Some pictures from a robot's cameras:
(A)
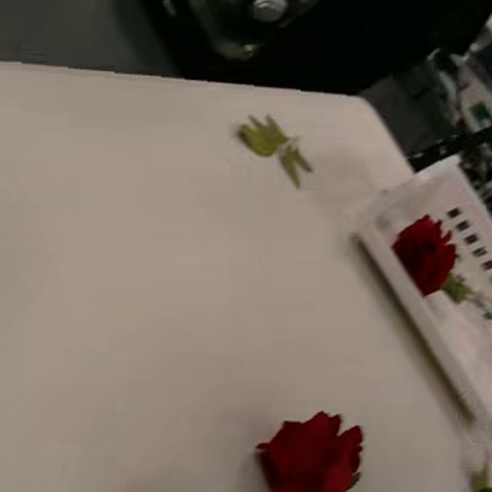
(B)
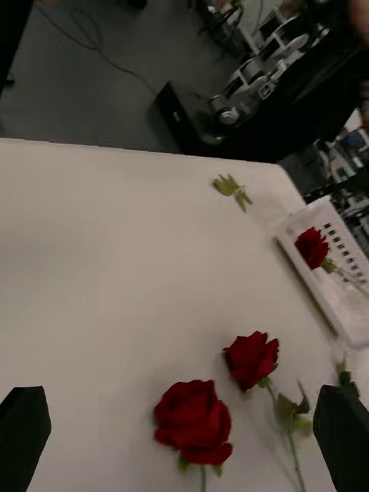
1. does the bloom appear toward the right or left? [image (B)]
right
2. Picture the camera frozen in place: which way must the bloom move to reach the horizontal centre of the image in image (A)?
left
